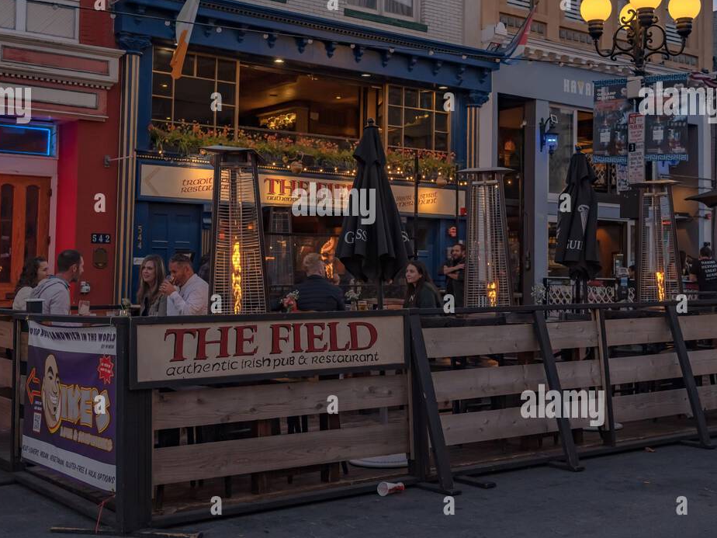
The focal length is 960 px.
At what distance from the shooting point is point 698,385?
9.97 meters

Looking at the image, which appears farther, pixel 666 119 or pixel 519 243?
pixel 519 243

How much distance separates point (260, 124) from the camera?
1838 cm

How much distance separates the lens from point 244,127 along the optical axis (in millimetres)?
17910

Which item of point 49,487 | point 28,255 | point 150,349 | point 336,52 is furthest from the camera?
point 336,52

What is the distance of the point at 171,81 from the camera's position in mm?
16765

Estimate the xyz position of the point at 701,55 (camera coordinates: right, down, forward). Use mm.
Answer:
(9092, -5656, 25538)

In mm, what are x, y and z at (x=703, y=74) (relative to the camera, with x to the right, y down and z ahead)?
(6234, -3524, 17444)

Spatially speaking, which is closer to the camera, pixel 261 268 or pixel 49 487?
pixel 49 487

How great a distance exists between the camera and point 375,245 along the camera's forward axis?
9.06 metres

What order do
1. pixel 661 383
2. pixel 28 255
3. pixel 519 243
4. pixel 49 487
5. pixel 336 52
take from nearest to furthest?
pixel 49 487 → pixel 661 383 → pixel 28 255 → pixel 336 52 → pixel 519 243

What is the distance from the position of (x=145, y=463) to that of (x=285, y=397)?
1.14 m

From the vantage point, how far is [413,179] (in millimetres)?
19630

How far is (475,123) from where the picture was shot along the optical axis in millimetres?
20659

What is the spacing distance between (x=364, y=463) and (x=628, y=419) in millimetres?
2585

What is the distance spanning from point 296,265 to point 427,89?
510 cm

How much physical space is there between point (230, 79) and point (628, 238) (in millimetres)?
11139

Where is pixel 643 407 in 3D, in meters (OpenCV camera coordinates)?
(2.66, 1.29, 9.09)

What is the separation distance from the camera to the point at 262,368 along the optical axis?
6.61 metres

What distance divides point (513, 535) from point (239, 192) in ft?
21.7

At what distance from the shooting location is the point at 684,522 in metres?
6.43

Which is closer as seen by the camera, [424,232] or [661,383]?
[661,383]

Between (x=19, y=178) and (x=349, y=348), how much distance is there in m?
10.4
